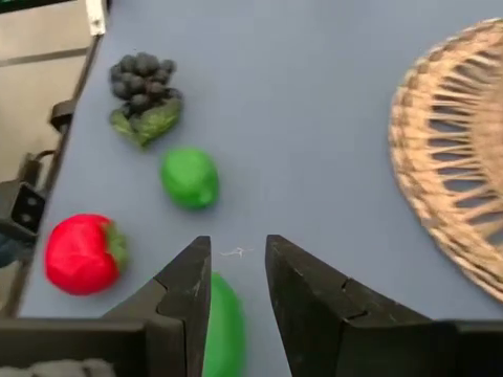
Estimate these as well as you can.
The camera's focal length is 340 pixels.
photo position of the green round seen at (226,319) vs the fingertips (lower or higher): Lower.
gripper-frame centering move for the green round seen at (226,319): 0.4cm right / 9.8cm down.
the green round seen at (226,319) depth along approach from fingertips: 7.8cm.
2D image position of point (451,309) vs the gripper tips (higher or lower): Lower.
